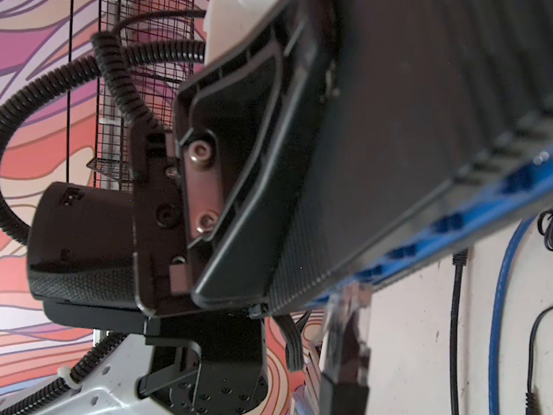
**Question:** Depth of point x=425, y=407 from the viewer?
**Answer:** 36.3 cm

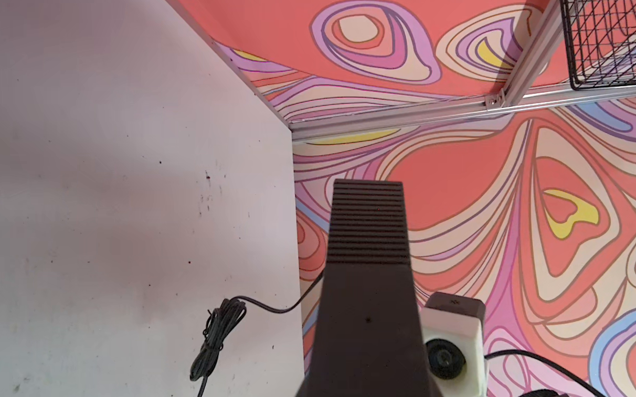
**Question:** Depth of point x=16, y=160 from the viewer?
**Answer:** 22.4 cm

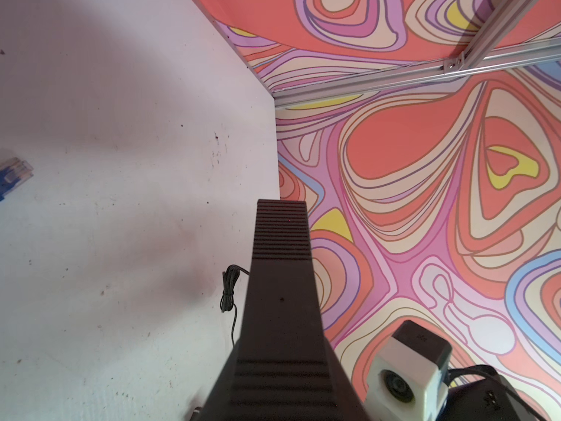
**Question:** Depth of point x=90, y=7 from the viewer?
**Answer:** 19.0 cm

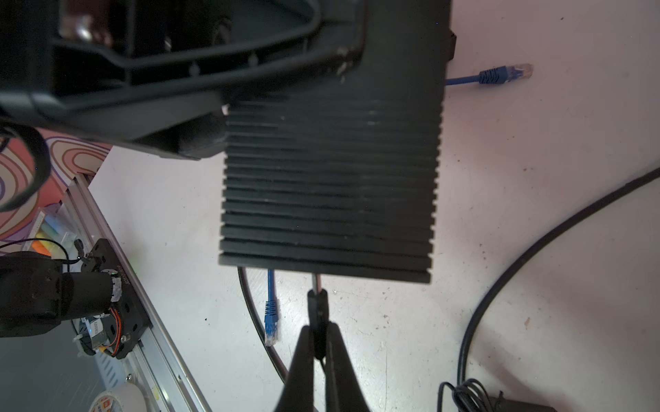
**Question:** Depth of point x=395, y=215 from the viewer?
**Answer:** 6.6 cm

